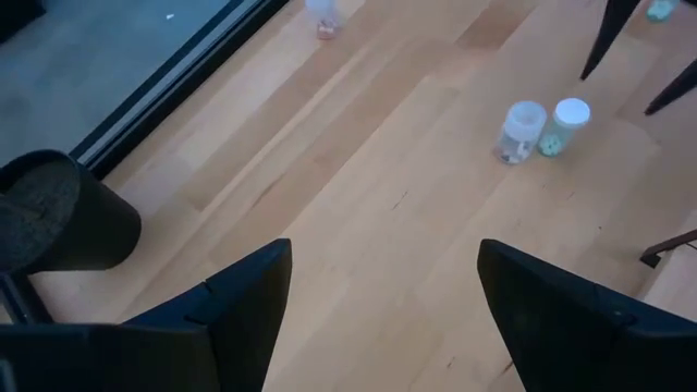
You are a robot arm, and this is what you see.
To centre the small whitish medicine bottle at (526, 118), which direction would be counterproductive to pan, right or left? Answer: left
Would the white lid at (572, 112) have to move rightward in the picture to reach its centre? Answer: no
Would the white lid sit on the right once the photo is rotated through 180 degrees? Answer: no
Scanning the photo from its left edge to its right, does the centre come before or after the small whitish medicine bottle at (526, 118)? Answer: before
